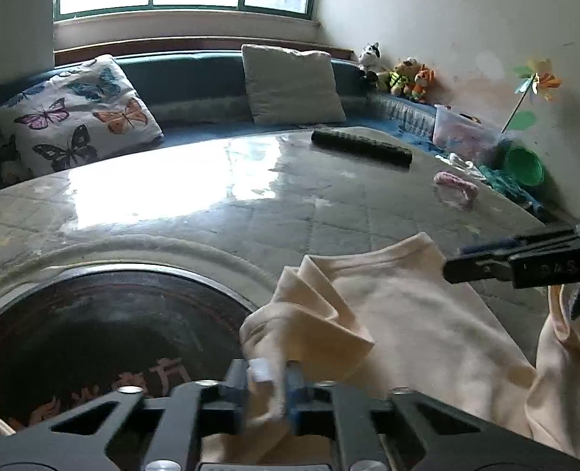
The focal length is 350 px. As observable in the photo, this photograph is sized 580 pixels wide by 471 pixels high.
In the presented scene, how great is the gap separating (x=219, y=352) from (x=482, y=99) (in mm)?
2159

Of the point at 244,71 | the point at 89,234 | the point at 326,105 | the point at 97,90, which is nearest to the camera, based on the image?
the point at 89,234

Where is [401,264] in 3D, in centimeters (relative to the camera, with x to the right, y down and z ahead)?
(9.4, 2.2, 28.7)

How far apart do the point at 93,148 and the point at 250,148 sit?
0.979 metres

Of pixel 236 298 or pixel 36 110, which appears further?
pixel 36 110

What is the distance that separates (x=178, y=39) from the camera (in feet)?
6.275

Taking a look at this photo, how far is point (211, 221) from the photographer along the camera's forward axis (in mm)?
317

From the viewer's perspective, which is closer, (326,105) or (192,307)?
(192,307)

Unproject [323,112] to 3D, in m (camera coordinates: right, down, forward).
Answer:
(0.201, -0.716, 1.974)

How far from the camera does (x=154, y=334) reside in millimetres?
204

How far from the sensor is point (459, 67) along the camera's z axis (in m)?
1.824

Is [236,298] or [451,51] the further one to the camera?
[451,51]

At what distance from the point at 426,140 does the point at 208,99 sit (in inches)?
48.18

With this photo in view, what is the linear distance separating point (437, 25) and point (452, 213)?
2.081m

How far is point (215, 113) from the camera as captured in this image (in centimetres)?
179.2

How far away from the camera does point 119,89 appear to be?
1.296m

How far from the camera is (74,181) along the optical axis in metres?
0.363

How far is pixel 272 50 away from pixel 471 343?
1886 millimetres

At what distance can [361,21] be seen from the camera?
229.3 cm

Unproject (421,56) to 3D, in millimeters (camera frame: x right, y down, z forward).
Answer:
(871, -1196, 2015)

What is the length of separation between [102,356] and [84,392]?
2.7cm

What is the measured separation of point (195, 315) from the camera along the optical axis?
0.731 feet

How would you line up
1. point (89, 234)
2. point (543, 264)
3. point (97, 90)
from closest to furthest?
point (543, 264)
point (89, 234)
point (97, 90)
